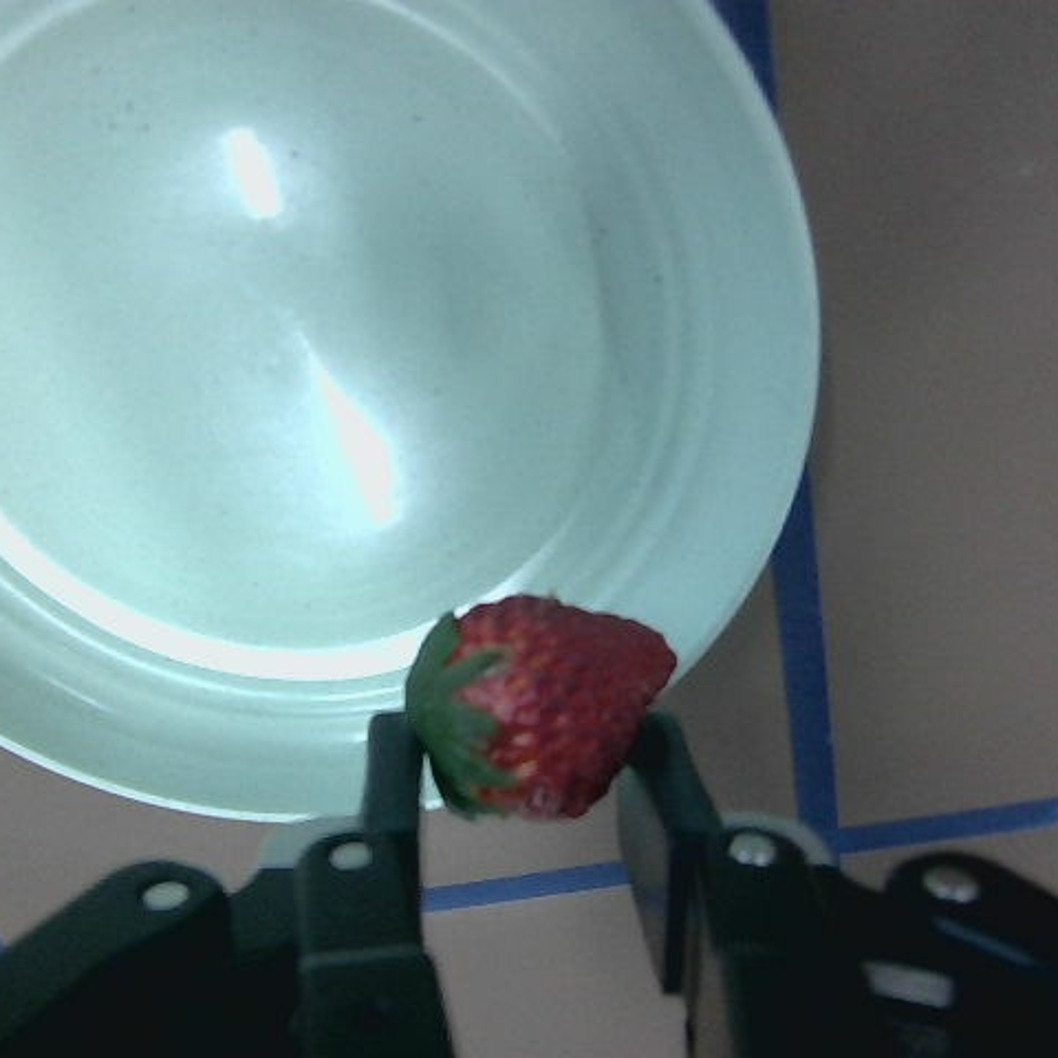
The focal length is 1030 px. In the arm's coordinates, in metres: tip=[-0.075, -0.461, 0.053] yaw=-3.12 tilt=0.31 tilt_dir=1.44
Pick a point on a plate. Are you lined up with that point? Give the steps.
Plate: at (192, 347)
Going straight down, the gripper lands at: (527, 578)
Error right in the image ≈ -0.061 m
Error up in the image ≈ 0.050 m
Image right, in the arm's axes = (cos(yaw), sin(yaw)) = (cos(-3.12), sin(-3.12)) = (-1.000, -0.022)
Image up, in the arm's axes = (-sin(yaw), cos(yaw)) = (0.022, -1.000)
Move = error right · image right + error up · image up = -0.061 · (-1.000, -0.022) + 0.050 · (0.022, -1.000) = (0.062, -0.049) m
Target = tip + move = (-0.075, -0.461) + (0.062, -0.049) = (-0.013, -0.510) m
Distance to move = √(0.062² + (-0.049)²) = 0.079 m
Lined up (within 0.02 m)? 0.079 ≥ 0.02, so no
